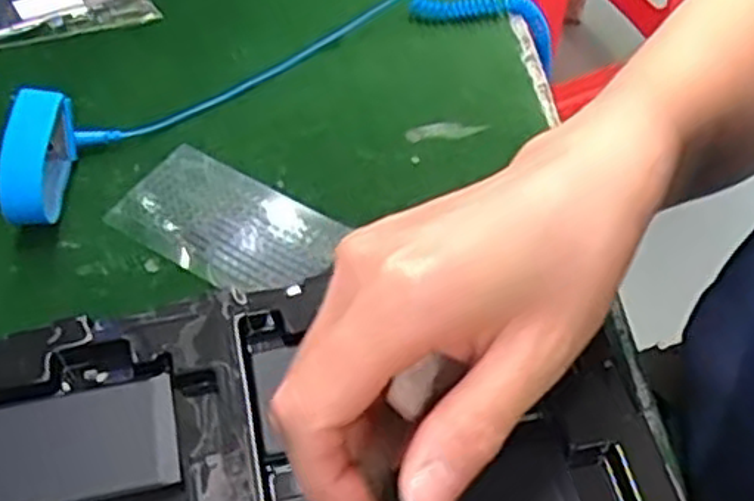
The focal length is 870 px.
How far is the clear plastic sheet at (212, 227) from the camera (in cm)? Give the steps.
Endpoints: (139, 180), (322, 274)
Real span ~ 9.8 cm
Span in the image = sqrt((322 - 139)**2 + (274 - 180)**2) = 206 px
Depth = focal length * real span / span in the image = 870 * 9.8 / 206 = 41.4 cm
